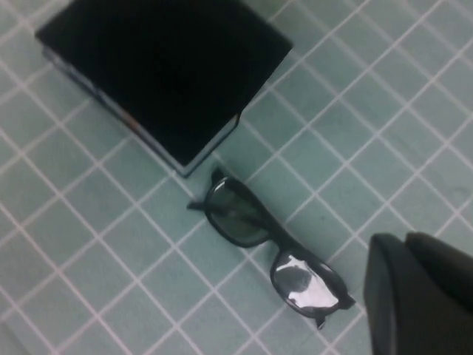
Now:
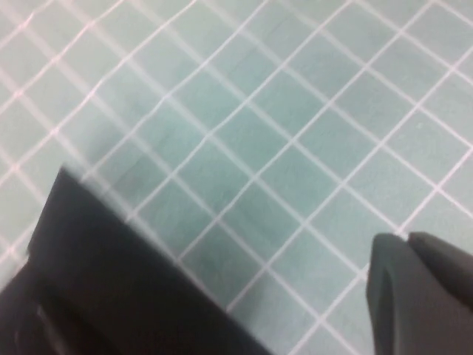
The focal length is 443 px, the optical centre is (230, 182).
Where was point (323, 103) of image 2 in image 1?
out of view
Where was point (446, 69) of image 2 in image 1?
out of view
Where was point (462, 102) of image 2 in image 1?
out of view
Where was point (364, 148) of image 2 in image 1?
out of view
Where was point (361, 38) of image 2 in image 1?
out of view
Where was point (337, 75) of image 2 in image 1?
out of view
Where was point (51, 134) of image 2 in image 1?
out of view
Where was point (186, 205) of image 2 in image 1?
out of view
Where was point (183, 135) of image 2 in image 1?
out of view
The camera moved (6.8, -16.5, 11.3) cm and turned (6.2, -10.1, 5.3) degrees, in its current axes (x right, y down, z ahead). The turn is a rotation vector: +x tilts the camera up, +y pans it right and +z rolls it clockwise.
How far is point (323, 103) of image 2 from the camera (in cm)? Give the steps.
Match in image 1: out of view, so can't triangulate
Depth ≈ 32.9 cm
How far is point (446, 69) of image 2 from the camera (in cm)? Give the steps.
Match in image 1: out of view, so can't triangulate
Depth ≈ 32.6 cm
